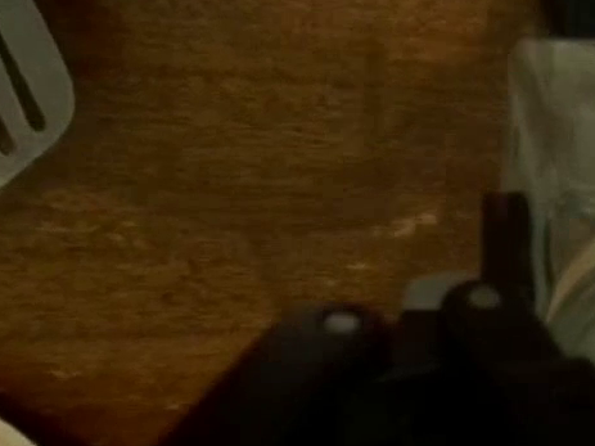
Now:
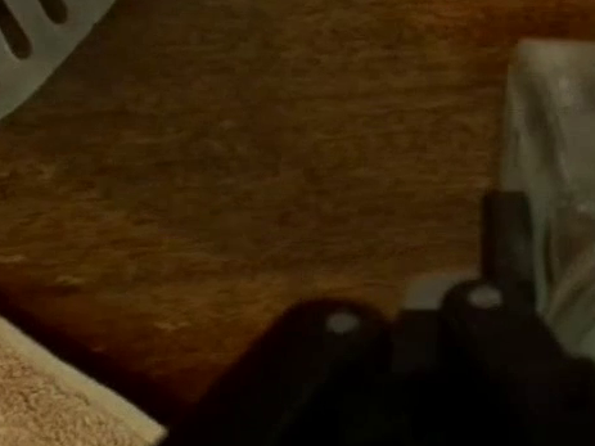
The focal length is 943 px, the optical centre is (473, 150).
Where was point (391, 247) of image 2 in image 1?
[251, 325]
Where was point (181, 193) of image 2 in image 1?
[85, 272]
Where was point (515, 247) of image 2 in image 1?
on the gripper
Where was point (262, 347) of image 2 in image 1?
on the gripper
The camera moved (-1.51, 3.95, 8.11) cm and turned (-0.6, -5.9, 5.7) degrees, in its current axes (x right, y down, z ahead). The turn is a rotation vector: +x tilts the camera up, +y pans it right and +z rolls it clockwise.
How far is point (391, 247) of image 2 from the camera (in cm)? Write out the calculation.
Match in image 1: (251, 325)
Lens distortion: small
Corrected for the turn = (251, 325) rotated by (0.6, 5.9, -5.7) degrees = (369, 328)
Shift in y = 328 − 247 = 81 px
Pixels from centre = 328 − 150 = 178 px
Depth = (focal length × move down − pixels from centre × move ahead) ÷ shift = (943 × 3.95 − 178 × 8.11) ÷ 81 = (3724.85 − 1443.58) ÷ 81 = 2281.27 ÷ 81 = 28.2 cm
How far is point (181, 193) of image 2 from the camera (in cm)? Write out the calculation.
Match in image 1: (85, 272)
Lens distortion: small
Corrected for the turn = (85, 272) rotated by (0.6, 5.9, -5.7) degrees = (207, 290)
Shift in y = 290 − 193 = 97 px
Pixels from centre = 290 − 150 = 140 px
Depth = (focal length × move down − pixels from centre × move ahead) ÷ shift = (943 × 3.95 − 140 × 8.11) ÷ 97 = (3724.85 − 1135.4) ÷ 97 = 2589.45 ÷ 97 = 26.7 cm
